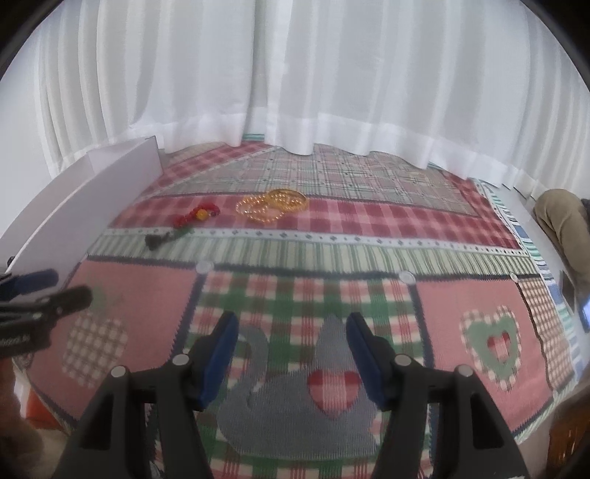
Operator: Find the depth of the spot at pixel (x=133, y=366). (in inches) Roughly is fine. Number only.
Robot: 6
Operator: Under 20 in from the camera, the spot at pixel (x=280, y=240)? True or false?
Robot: true
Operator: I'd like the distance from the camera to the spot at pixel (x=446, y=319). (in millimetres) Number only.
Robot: 209
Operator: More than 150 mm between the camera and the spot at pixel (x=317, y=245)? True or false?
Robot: true
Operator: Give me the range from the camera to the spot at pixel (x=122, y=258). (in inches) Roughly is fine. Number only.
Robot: 10
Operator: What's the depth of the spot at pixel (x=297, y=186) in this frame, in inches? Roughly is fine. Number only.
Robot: 15
